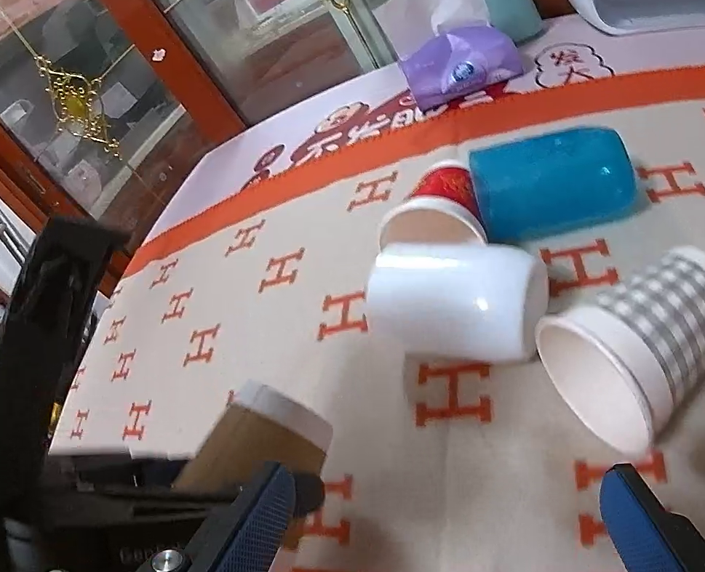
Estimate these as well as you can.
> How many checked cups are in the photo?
Just one
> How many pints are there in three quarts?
There are six pints in three quarts.
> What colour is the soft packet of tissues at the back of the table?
The packet of tissues is purple.
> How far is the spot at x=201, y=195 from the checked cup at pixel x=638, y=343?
About 76.6 cm, straight-line.
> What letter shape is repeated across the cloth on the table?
The letter H
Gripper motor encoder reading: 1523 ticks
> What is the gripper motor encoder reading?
1523 ticks
